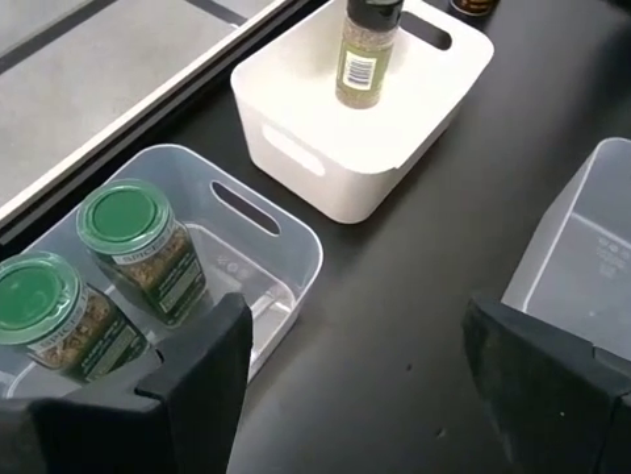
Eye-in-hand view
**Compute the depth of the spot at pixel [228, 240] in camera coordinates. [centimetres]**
33.6 cm.

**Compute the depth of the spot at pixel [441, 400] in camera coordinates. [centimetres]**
29.6 cm.

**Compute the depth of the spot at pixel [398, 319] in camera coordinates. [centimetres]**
32.3 cm.

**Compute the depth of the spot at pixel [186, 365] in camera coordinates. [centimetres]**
6.7 cm.

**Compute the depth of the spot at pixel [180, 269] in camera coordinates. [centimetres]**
25.3 cm.

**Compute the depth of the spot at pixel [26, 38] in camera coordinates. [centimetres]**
162.7 cm.

